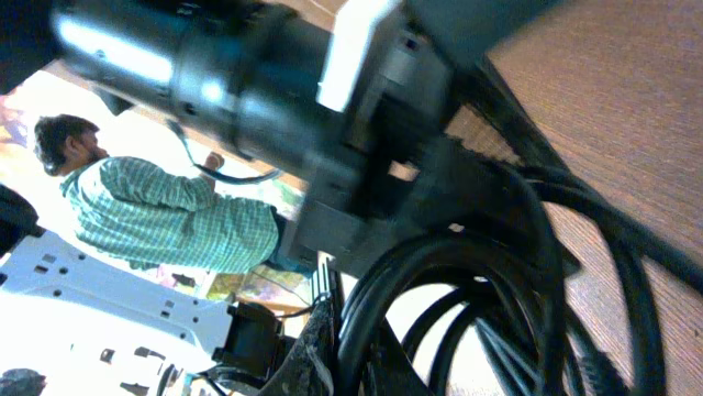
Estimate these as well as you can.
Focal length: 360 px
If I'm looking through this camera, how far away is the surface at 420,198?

Approximately 3.9 inches.

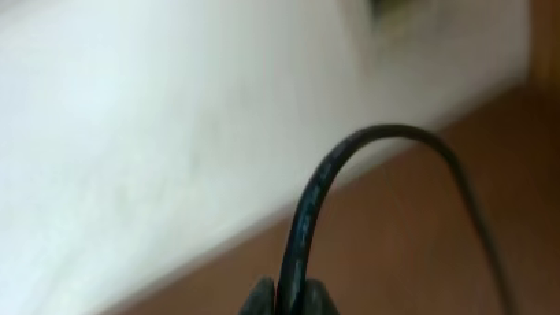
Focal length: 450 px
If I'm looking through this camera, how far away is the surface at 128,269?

Approximately 22.2 inches.

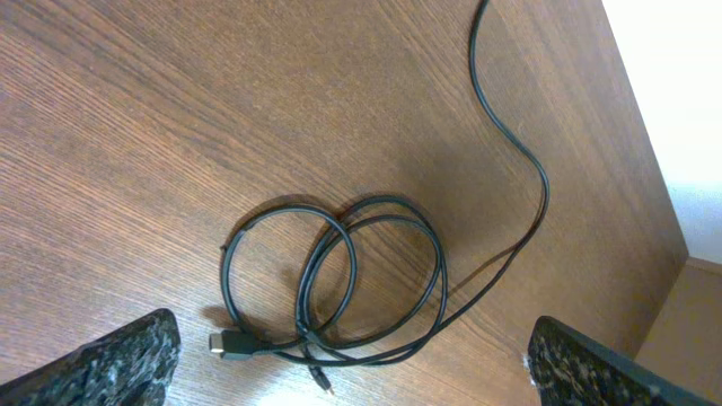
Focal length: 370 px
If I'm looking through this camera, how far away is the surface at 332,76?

Approximately 11.3 inches.

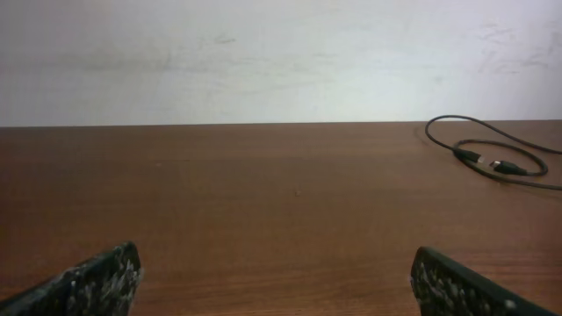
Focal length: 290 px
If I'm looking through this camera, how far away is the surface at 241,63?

Approximately 22.0 inches.

